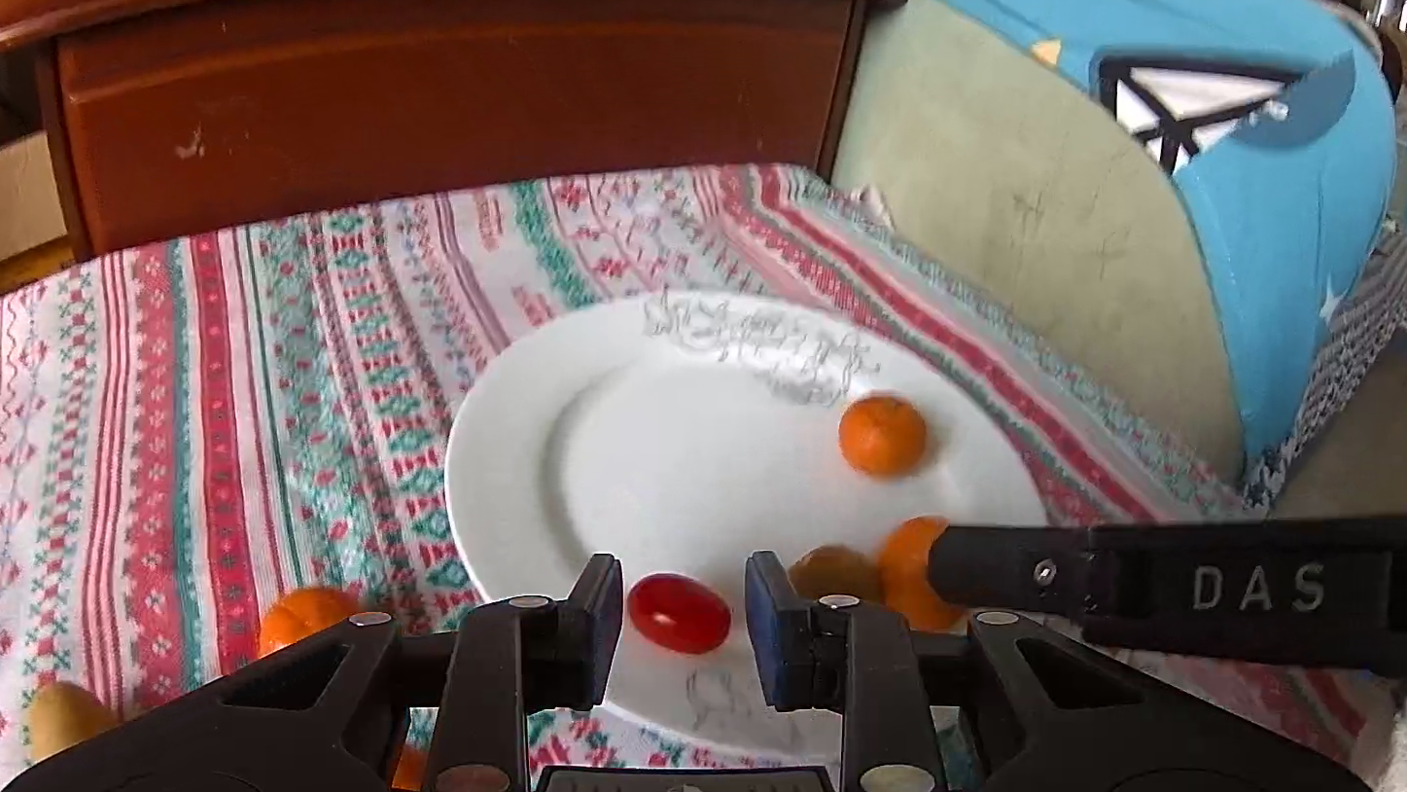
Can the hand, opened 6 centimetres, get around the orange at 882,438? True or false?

True

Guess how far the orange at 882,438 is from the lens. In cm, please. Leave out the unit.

24.1

